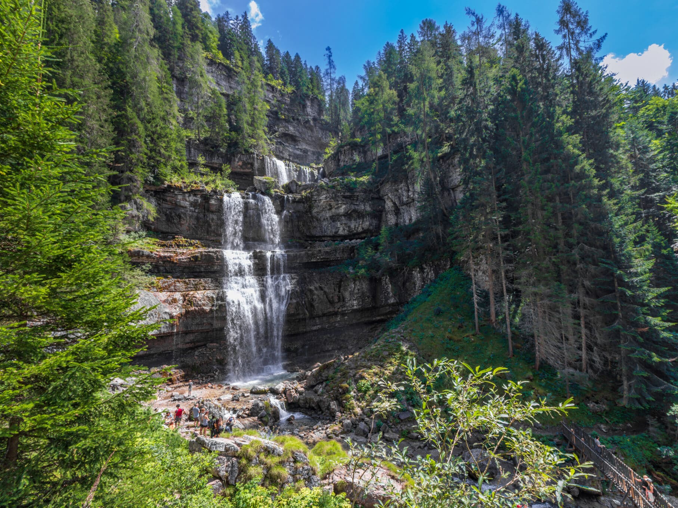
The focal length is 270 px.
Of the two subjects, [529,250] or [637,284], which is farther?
[529,250]

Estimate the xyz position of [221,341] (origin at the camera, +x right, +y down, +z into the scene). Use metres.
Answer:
(-10.56, 7.92, 24.35)

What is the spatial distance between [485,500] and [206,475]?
8.42 m

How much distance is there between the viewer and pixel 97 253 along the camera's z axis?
479cm

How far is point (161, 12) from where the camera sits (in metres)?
45.0

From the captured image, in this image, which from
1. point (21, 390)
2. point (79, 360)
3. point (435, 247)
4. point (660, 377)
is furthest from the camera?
point (435, 247)

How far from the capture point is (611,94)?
2277 centimetres

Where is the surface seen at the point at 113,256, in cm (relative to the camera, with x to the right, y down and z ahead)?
(-450, 5, 539)

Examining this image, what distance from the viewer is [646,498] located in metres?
9.69

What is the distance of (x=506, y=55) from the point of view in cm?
3417

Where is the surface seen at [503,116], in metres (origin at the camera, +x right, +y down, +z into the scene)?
(14.32, -11.96, 23.37)

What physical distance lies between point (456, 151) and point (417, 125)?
614 cm

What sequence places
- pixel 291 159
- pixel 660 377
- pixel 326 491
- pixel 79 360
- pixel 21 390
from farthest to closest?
pixel 291 159 → pixel 660 377 → pixel 326 491 → pixel 79 360 → pixel 21 390

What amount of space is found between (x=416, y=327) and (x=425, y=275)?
307 inches

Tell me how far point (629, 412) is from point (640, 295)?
6477mm

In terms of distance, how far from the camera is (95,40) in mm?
25427

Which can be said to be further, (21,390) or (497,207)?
(497,207)

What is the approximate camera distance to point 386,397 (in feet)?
16.5

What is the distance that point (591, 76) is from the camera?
2312cm

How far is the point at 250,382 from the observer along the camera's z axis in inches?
890

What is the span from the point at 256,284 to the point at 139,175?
584 inches

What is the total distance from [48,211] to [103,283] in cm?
146

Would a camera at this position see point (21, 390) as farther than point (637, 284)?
No
